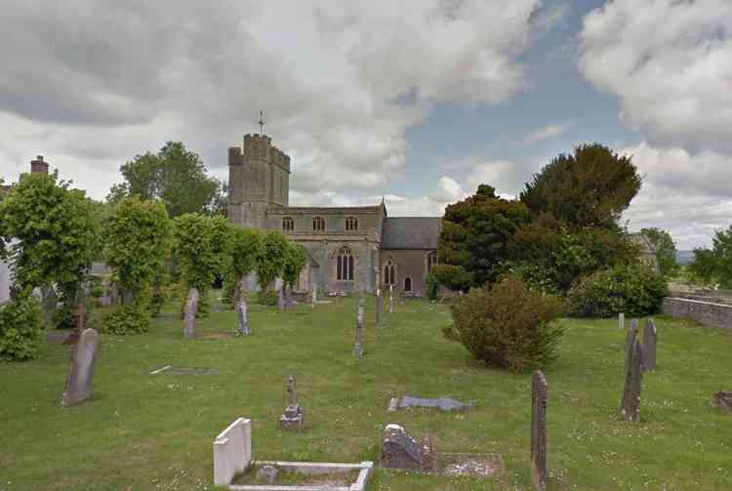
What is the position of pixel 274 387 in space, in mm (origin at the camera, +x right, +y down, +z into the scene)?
(-2262, 3508, 12180)

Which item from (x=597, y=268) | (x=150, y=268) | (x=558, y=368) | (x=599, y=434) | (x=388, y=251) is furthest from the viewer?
(x=388, y=251)

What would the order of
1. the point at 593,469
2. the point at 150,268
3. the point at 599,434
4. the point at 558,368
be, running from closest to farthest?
the point at 593,469
the point at 599,434
the point at 558,368
the point at 150,268

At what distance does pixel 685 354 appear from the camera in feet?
55.6

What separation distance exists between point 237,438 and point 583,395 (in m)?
8.40

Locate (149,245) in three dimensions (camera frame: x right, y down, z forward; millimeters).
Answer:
(-9069, 0, 20609)

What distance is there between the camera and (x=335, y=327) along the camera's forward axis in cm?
2381

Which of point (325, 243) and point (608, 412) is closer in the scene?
point (608, 412)

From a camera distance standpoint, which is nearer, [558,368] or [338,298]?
[558,368]

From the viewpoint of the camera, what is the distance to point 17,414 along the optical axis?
9766mm

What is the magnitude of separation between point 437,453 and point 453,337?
793 cm

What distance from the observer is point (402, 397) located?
1113 centimetres

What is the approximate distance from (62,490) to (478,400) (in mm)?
8063

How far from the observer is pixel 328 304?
37688 millimetres

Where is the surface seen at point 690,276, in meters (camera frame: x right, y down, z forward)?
(36.52, 3.51, 55.28)

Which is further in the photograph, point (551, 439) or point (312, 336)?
point (312, 336)

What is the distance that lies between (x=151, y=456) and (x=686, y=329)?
2242 centimetres

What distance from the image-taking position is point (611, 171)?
3266cm

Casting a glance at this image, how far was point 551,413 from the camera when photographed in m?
10.2

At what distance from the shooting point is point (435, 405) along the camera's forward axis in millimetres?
10484

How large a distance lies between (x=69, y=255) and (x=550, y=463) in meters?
15.0

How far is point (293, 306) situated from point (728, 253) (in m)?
40.7

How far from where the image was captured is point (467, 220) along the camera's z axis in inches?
1539
